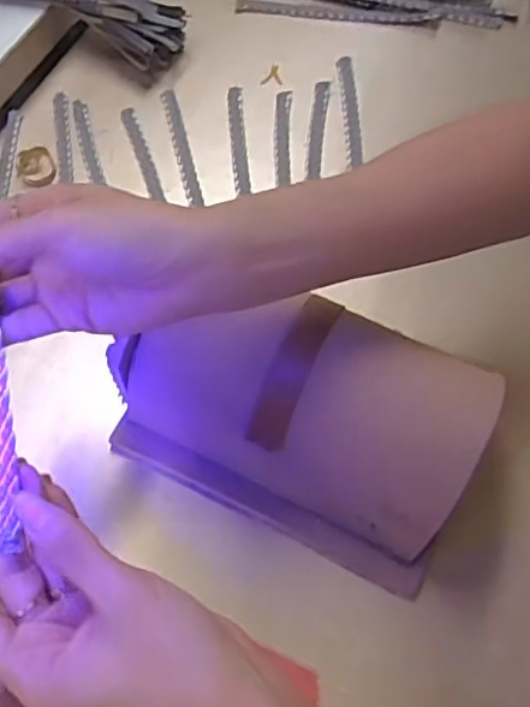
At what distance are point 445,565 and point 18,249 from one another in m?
0.318

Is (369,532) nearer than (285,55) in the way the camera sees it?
Yes

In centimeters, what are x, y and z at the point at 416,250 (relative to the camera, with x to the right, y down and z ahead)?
(7.3, -5.3, 36.4)

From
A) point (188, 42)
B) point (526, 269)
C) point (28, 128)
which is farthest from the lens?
point (188, 42)

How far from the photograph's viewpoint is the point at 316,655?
0.422 m

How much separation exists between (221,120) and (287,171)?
0.079m

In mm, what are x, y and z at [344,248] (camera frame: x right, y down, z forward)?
(34, -50, 329)

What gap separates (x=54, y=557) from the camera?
26.6 cm

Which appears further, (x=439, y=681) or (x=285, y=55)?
(x=285, y=55)

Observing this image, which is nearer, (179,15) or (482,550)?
(482,550)

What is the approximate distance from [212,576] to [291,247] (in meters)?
0.230

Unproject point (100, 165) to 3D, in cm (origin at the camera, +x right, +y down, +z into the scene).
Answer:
(-14.3, -16.3, 57.2)

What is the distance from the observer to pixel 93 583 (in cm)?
26.2

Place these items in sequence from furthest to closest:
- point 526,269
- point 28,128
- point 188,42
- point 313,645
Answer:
point 188,42 → point 28,128 → point 526,269 → point 313,645

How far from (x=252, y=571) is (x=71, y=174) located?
35.4 centimetres

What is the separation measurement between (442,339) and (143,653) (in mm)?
299

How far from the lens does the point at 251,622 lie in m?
0.428

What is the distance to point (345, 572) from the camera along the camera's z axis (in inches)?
17.50

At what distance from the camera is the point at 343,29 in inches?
26.00

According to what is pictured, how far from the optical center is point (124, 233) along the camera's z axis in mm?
285

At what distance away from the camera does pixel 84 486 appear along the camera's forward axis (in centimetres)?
45.8

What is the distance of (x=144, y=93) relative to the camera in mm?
614

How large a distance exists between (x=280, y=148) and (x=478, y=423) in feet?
1.033
